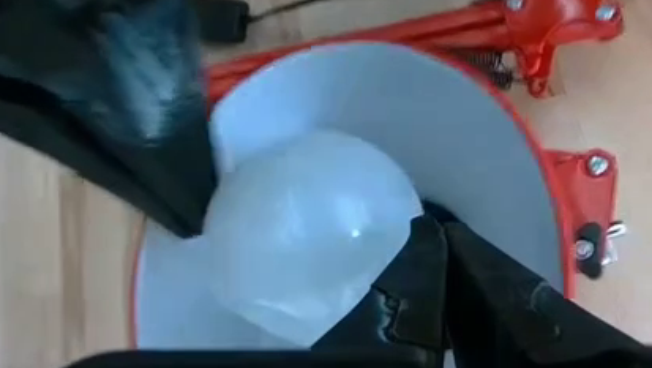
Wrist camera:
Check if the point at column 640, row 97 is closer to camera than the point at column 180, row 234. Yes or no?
no
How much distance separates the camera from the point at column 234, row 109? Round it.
About 16 cm from the camera.
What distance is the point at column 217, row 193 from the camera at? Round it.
Approximately 15 cm.
